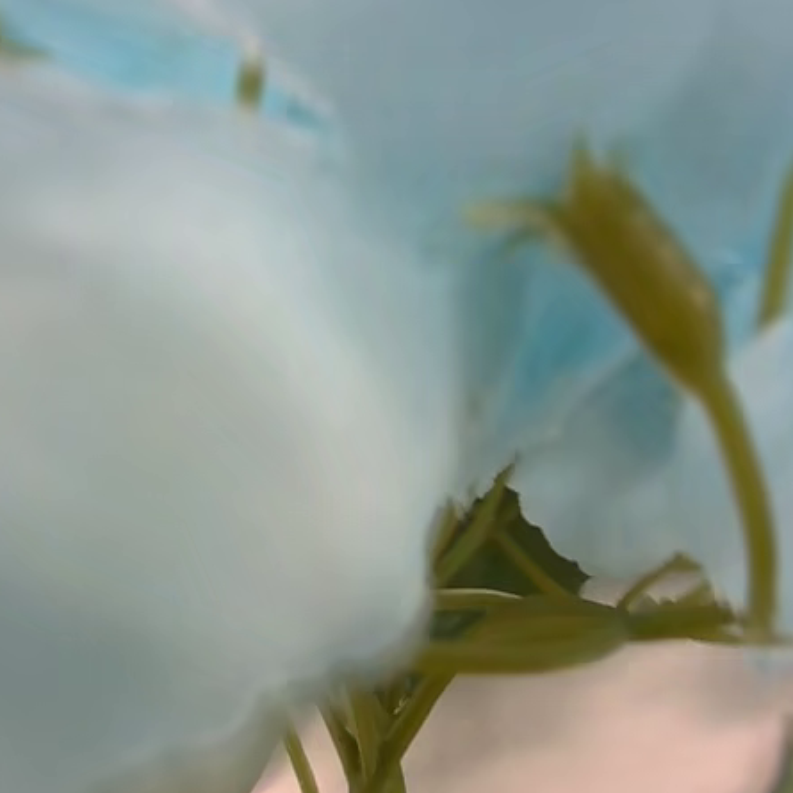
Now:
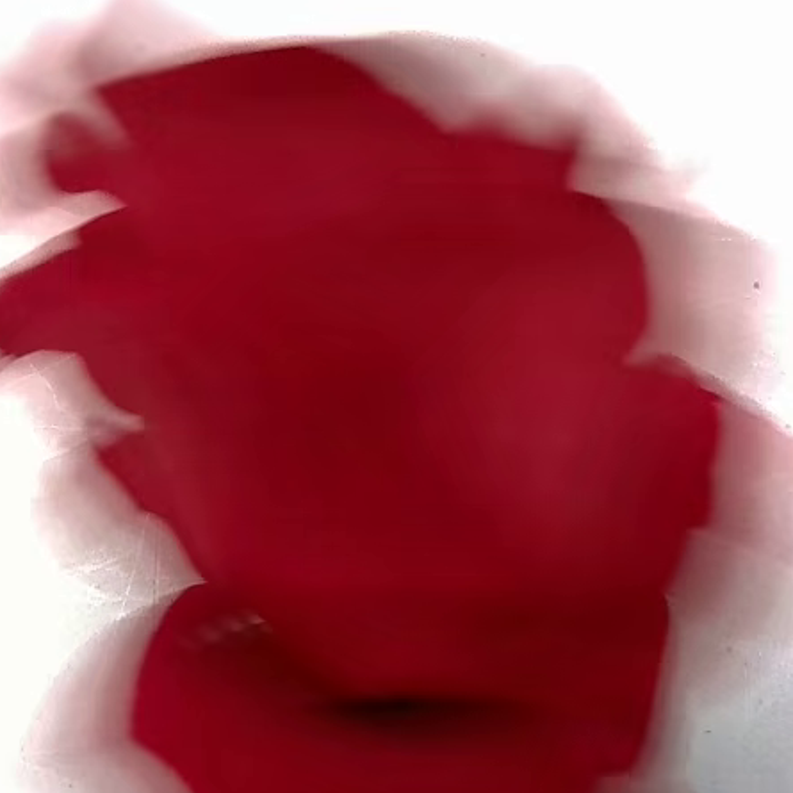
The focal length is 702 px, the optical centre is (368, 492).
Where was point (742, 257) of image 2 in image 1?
out of view
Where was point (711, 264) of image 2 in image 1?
out of view
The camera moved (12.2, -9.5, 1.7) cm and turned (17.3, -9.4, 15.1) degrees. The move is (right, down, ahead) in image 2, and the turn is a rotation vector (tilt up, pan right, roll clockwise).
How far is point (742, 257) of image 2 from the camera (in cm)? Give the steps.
Same point in image 1: out of view, so can't triangulate
Depth by eye: about 11.3 cm
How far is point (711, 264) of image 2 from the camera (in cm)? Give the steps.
Same point in image 1: out of view, so can't triangulate
Depth by eye: about 11.3 cm
